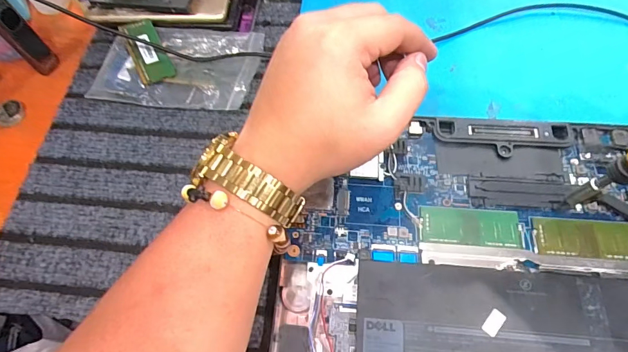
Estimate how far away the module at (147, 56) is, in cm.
36.6
